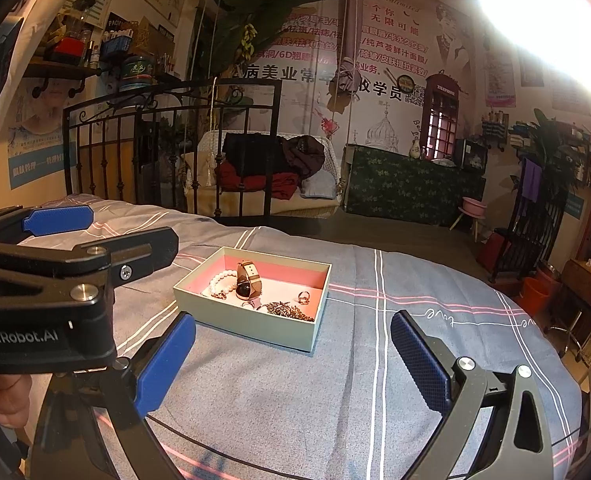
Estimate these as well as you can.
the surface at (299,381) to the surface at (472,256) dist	2.35m
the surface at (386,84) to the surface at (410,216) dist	1.65m
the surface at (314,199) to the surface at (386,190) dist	1.24m
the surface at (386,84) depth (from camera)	2.37m
